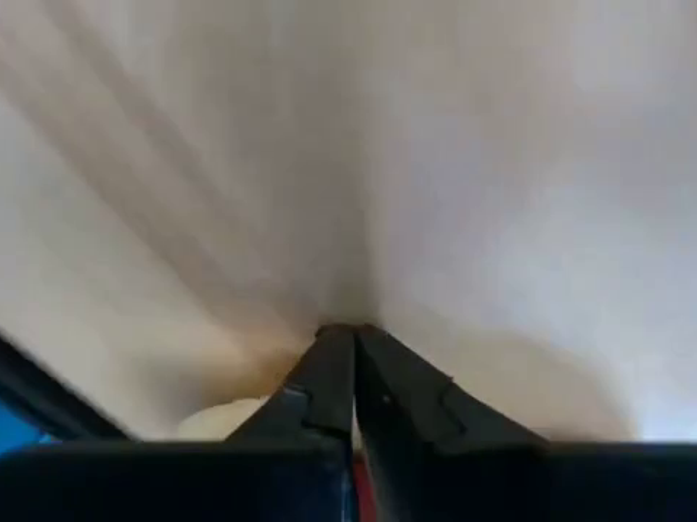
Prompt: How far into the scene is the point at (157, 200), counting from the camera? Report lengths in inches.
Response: 3.3 in

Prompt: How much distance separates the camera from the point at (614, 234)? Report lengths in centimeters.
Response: 7.8 cm

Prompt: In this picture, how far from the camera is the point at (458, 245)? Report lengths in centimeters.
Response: 8.3 cm

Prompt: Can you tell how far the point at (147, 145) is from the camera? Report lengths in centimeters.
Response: 7.8 cm

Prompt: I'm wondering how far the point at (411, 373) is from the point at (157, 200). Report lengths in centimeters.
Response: 5.4 cm

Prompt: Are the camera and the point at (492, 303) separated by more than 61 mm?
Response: yes

